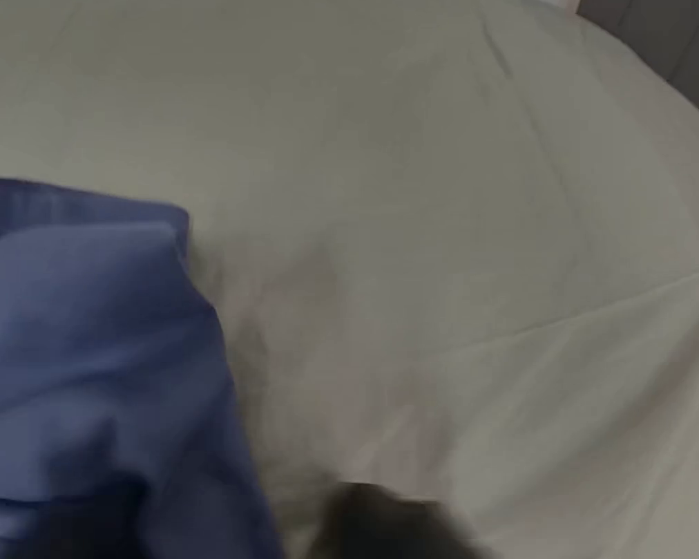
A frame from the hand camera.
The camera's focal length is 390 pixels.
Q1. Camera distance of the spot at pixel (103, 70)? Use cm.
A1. Around 18.2 cm.

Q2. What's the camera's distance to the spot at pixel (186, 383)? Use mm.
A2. Around 103 mm.

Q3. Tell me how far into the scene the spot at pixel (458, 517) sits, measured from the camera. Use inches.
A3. Around 4.2 in.

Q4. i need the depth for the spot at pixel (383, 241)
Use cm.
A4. Around 15.0 cm.

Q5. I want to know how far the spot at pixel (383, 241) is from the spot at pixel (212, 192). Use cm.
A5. Around 6.9 cm.

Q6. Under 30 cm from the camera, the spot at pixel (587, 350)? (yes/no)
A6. Yes.

